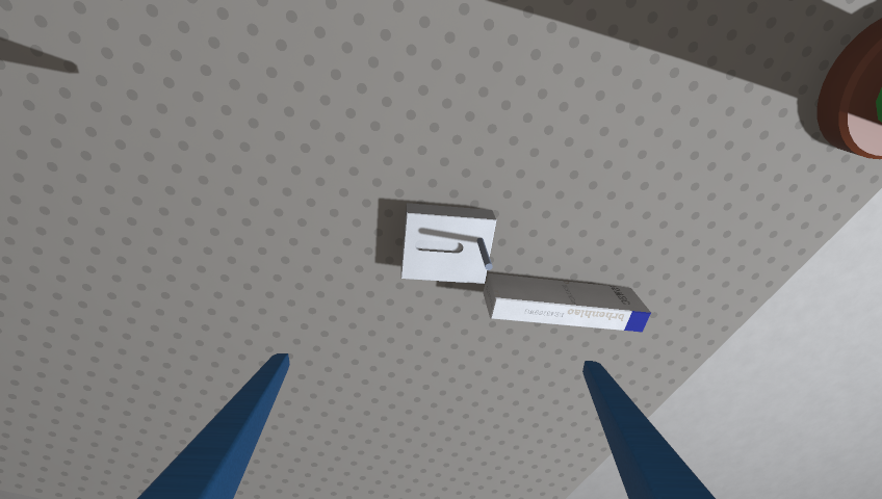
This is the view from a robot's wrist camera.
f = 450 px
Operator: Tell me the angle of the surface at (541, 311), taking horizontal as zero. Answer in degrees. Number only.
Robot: 0
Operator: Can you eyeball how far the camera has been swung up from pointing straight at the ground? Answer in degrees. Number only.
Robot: 28
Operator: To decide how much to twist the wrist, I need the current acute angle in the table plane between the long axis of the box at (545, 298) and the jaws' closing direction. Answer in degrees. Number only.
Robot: 8
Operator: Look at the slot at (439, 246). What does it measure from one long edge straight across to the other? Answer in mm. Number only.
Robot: 8
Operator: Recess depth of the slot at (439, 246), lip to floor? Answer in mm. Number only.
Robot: 3
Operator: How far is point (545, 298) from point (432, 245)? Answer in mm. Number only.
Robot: 89
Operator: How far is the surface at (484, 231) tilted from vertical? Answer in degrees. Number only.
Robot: 90
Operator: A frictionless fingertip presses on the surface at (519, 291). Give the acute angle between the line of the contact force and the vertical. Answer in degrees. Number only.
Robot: 90
